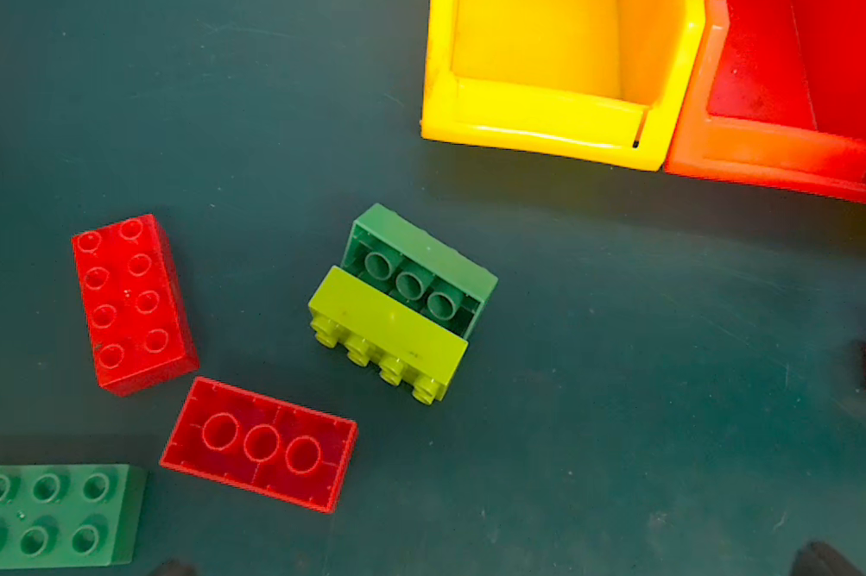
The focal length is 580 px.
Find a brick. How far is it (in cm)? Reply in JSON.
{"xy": [126, 266], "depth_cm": 23.8}
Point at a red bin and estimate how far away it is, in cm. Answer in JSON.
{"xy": [822, 64], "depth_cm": 33.7}
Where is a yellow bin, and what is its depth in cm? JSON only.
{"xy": [569, 3], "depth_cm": 35.1}
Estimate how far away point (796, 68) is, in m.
0.353
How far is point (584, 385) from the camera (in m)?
0.265
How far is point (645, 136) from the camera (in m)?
0.273
